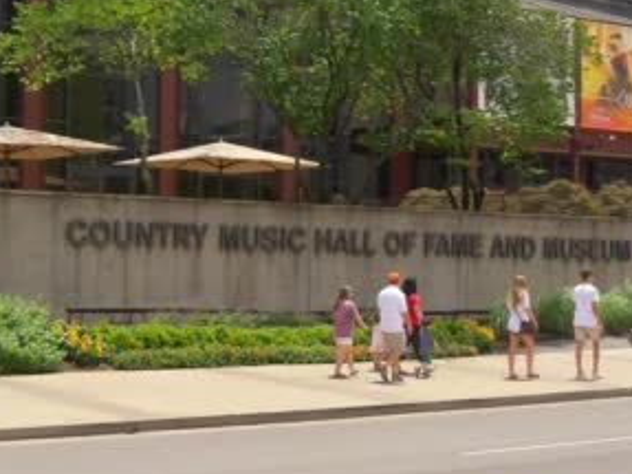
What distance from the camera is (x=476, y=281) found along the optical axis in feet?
102

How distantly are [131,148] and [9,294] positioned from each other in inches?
600

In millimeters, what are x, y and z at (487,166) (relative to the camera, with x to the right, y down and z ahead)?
(5120, -2102, 44805)

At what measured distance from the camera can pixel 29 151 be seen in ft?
93.4

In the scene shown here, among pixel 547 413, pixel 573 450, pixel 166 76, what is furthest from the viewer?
pixel 166 76

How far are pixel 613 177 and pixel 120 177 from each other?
17.4 m

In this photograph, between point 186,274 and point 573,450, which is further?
point 186,274

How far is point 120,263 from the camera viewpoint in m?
26.0

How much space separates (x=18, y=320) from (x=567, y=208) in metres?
16.0

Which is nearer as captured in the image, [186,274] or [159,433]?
[159,433]

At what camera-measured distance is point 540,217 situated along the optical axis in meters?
32.3

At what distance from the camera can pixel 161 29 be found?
29984 mm

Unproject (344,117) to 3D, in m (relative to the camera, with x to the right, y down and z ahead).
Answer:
(0.62, -2.56, 32.29)

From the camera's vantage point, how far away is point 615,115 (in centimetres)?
4515

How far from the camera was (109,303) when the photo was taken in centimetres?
2588

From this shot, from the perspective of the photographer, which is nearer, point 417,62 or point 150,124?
point 417,62

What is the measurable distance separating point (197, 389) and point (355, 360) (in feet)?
17.9

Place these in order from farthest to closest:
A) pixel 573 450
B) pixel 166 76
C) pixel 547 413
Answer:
pixel 166 76
pixel 547 413
pixel 573 450

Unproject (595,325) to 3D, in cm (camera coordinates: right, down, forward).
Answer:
(456, 144, 2459)

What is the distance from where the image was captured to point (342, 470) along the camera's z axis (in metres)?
13.8

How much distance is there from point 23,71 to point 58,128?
507cm

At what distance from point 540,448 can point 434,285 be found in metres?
14.8

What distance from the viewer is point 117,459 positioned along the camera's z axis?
48.7 feet
